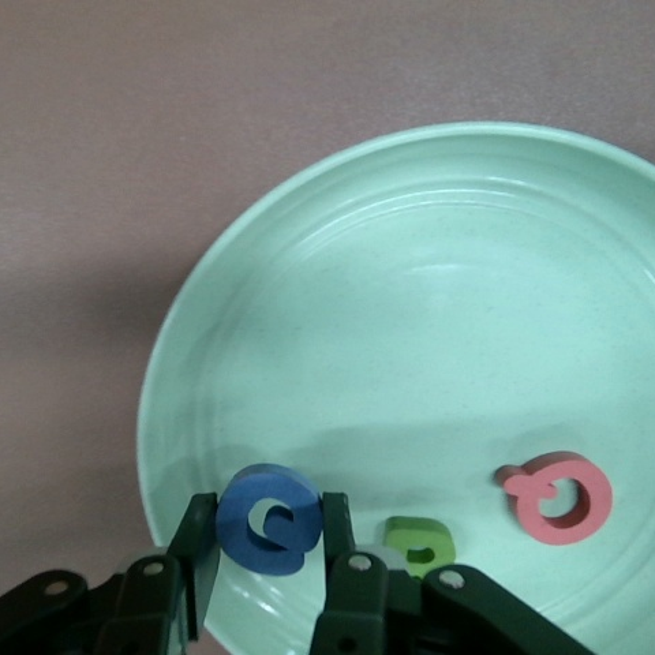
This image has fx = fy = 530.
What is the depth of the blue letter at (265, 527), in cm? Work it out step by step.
True size ≈ 3.1 cm
Opposite edges: (245, 568), (293, 472)
Size in pixels = sqrt((293 - 245)^2 + (568 - 472)^2) = 107 px
Distance from the camera = focal length * true size / size in pixels = 530 * 3.1 / 107 = 15.4 cm
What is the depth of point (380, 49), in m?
0.163
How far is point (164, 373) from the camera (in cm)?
16.1
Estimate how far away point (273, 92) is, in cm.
16.6
